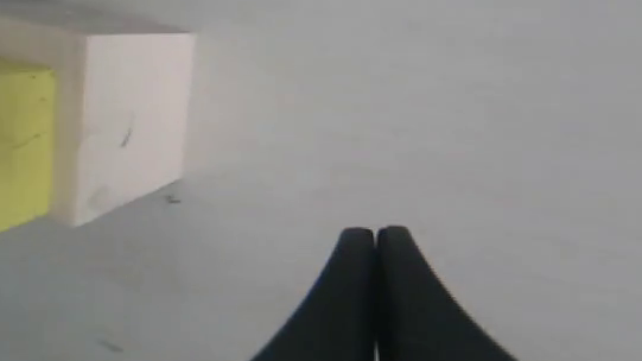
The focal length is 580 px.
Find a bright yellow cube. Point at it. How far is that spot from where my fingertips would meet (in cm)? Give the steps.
Where the fingertips would meet: pixel (376, 273), depth ≈ 12.0 cm
Bright yellow cube: pixel (23, 89), depth ≈ 21.6 cm
Ahead = object depth − fingertip depth = 21.6 − 12.0 = 9.6 cm
Right of the fingertips ≈ -12.8 cm
Down from the fingertips ≈ -4.1 cm
Total distance = √(ahead² + right² + down²) = √(9.6² + (-12.8)² + (-4.1)²) = 16.5 cm
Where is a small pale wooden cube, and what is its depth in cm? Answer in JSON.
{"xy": [124, 69], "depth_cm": 24.9}
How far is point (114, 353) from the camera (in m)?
0.348
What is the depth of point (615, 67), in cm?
25.3
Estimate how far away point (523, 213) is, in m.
0.270
